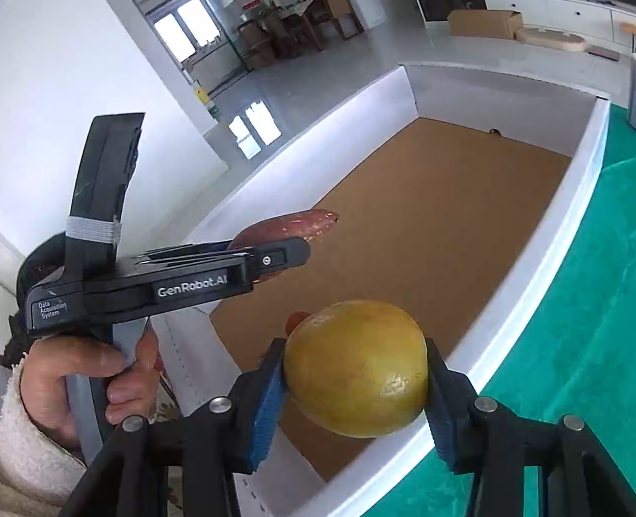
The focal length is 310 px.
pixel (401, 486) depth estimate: 175mm
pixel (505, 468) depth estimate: 46mm
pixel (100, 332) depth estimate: 129mm
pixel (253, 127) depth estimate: 2359mm
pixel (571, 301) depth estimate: 189mm
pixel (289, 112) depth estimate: 2219mm
